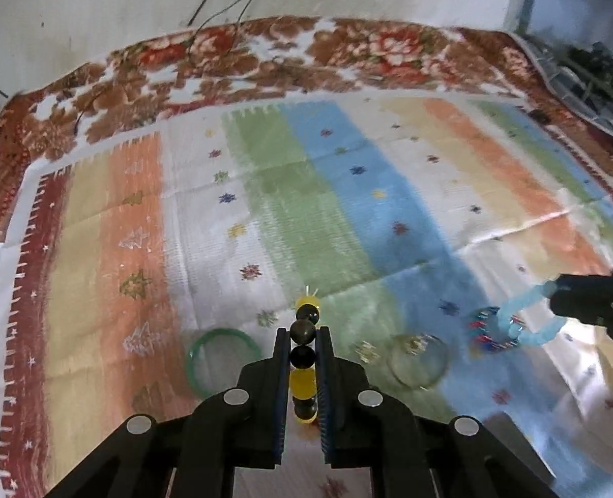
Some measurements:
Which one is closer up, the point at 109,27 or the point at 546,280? Going with the point at 546,280.
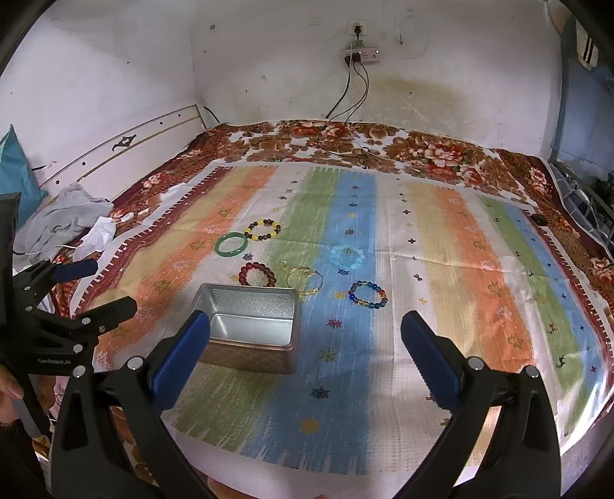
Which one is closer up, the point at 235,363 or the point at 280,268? Going with the point at 235,363.
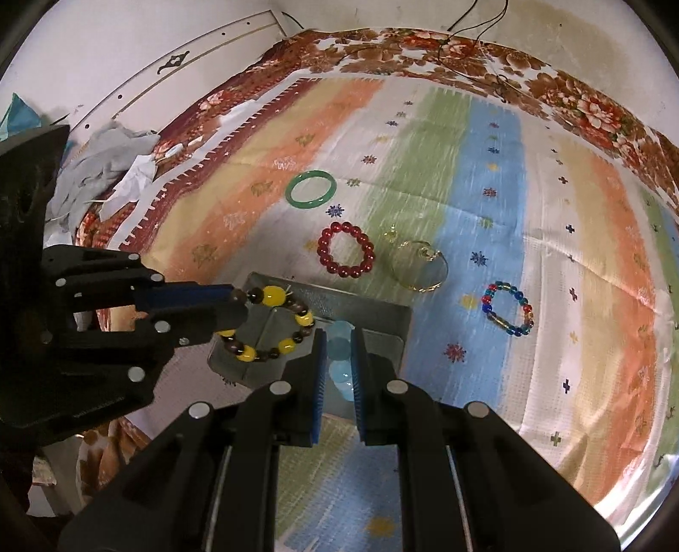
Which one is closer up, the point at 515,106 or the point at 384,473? Going with the point at 384,473.
